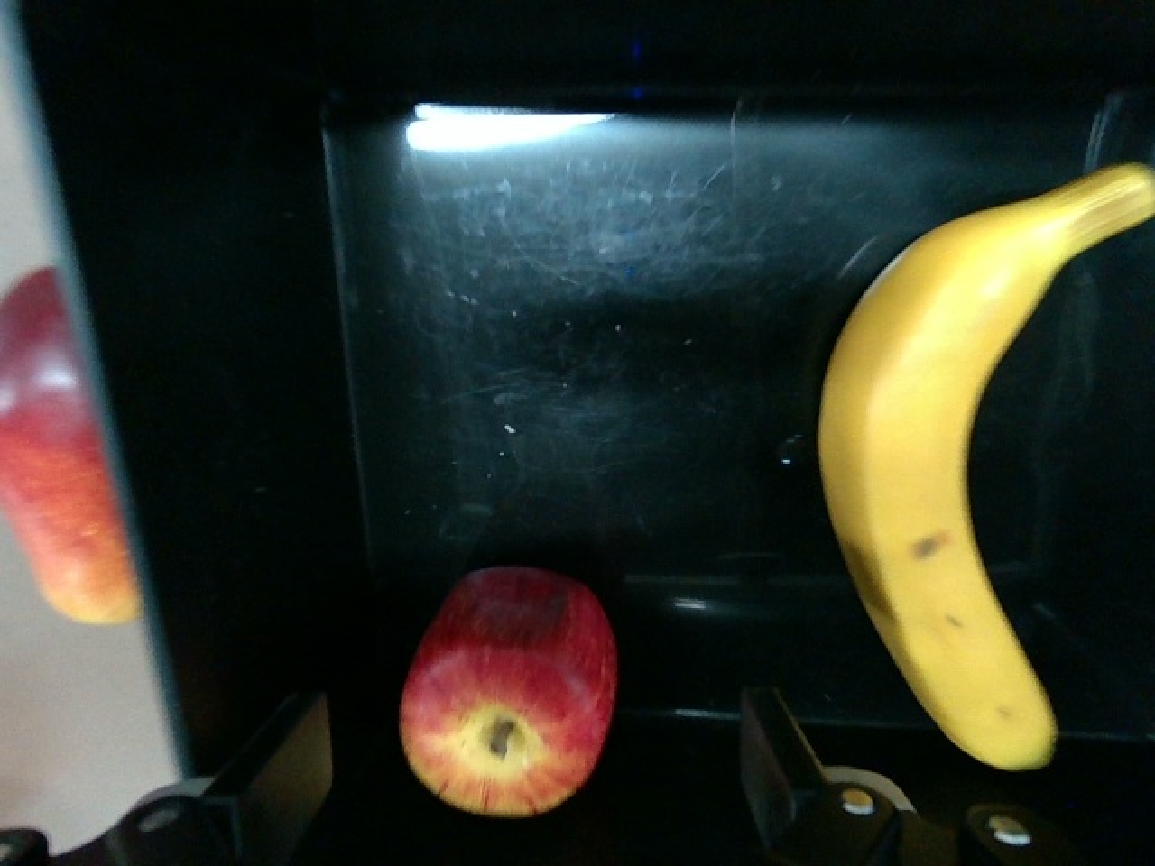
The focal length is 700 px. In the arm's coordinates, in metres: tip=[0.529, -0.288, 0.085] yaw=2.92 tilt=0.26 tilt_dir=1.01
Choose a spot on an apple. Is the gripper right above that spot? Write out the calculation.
Apple: pixel (509, 690)
Where the gripper would land: (575, 534)
Offset right in the picture ≈ -0.013 m
Offset up in the picture ≈ -0.017 m
Picture right, in the arm's axes = (cos(yaw), sin(yaw)) = (cos(2.92), sin(2.92)) = (-0.976, 0.220)
Picture up, in the arm's axes = (-sin(yaw), cos(yaw)) = (-0.220, -0.976)
Move = offset right × picture right + offset up × picture up = -0.013 × (-0.976, 0.220) + (-0.017) × (-0.220, -0.976) = (0.016, 0.014) m
Goal = tip + move = (0.529, -0.288) + (0.016, 0.014) = (0.545, -0.274) m
Length of the move = √(0.016² + 0.014²) = 0.021 m
Lined up (within 0.02 m)? 0.021 ≥ 0.02, so no
